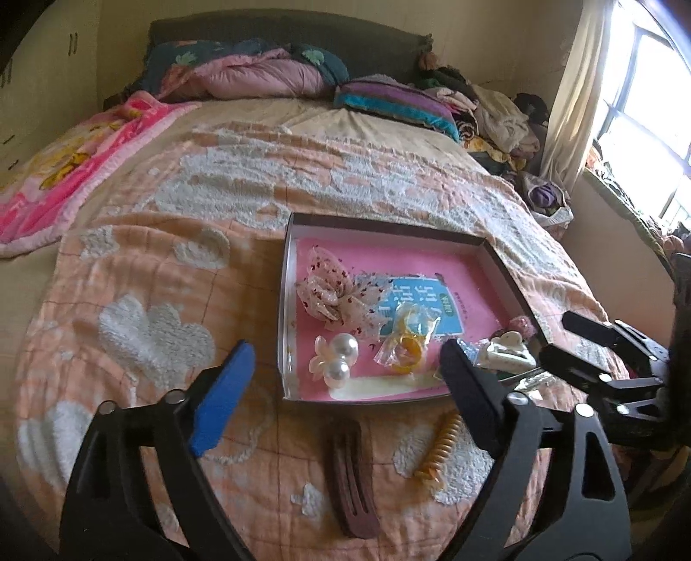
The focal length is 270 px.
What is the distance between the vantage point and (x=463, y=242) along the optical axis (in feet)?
1.243

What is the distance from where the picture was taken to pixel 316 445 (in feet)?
0.578

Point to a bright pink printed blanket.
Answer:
(64,168)

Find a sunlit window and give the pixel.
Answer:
(648,108)

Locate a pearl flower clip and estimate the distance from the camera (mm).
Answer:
(334, 360), 198 mm

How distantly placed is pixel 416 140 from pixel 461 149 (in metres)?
0.245

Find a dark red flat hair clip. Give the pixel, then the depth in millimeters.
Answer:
[352, 474], 164 millimeters

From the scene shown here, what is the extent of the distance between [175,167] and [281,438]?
19.64 inches

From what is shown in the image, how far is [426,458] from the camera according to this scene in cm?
18.2

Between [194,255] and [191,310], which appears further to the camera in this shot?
[194,255]

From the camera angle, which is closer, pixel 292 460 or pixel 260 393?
pixel 292 460

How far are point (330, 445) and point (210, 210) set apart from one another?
1.086ft

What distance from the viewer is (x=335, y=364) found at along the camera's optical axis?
7.69 inches

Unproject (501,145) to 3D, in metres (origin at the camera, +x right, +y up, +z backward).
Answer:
(1.020, 0.847, -1.366)

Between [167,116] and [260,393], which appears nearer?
[260,393]

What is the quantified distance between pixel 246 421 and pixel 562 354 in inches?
8.85

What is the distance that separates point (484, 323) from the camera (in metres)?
0.296

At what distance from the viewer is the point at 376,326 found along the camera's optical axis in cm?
23.1

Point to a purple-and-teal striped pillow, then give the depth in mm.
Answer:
(397, 101), 967 mm

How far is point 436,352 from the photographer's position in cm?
25.6

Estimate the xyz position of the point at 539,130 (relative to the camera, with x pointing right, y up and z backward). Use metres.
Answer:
(1.400, 1.041, -1.318)

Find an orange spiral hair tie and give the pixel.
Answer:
[439,449]

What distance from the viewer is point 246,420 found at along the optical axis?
0.578 feet
